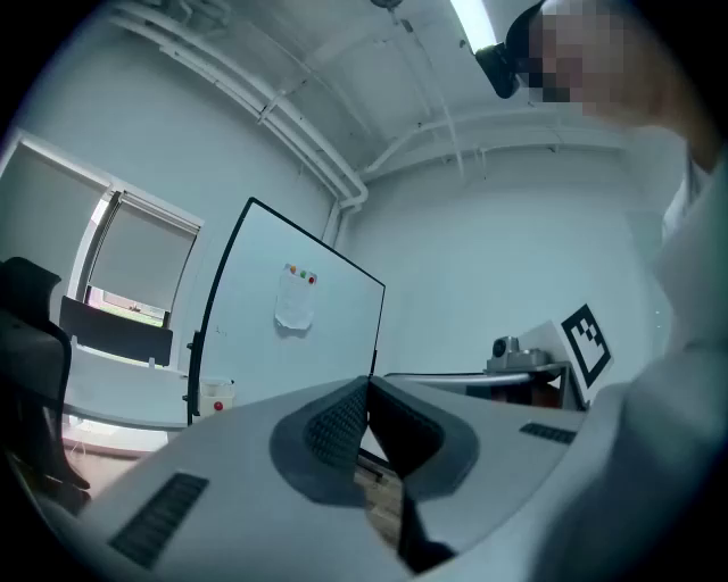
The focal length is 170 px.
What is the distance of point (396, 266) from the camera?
167.2 centimetres

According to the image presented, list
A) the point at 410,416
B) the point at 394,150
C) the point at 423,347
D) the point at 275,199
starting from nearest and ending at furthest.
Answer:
the point at 410,416 → the point at 423,347 → the point at 275,199 → the point at 394,150

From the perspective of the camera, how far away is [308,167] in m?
1.571

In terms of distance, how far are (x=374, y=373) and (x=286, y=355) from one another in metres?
0.874

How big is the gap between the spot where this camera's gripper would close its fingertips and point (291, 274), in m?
0.769

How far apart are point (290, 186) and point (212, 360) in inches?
68.25

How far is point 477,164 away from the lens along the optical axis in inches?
58.10

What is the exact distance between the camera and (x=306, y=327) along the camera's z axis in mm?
846

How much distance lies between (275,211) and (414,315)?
4.022 feet

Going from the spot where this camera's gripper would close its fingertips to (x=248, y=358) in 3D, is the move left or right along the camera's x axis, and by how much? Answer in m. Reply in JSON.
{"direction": "left", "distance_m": 0.488}

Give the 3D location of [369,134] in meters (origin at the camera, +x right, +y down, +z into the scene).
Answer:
(0.047, -2.089, 1.809)

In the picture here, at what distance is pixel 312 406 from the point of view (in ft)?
0.224

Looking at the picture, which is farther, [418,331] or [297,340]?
[418,331]

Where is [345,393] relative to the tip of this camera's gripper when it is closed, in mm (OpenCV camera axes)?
(-19, 2, -26)

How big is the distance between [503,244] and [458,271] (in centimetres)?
45.6

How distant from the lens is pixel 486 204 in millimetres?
1382

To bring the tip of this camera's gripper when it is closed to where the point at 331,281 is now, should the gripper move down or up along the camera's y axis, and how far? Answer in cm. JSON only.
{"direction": "up", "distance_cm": 11.4}

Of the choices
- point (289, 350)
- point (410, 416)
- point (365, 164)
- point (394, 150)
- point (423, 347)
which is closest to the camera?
point (410, 416)

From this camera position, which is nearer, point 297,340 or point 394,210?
point 297,340

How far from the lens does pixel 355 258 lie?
199.5 centimetres

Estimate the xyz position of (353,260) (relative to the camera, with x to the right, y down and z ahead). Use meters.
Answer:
(-0.146, -0.365, 2.006)

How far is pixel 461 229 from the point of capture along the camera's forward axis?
1.449m

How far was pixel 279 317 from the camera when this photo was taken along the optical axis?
0.707 metres

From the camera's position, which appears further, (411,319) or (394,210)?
(394,210)

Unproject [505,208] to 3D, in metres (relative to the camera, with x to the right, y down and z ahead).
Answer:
(1.318, -0.784, 1.259)

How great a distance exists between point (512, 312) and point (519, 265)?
1.273 feet

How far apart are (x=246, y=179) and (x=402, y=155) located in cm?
187.7
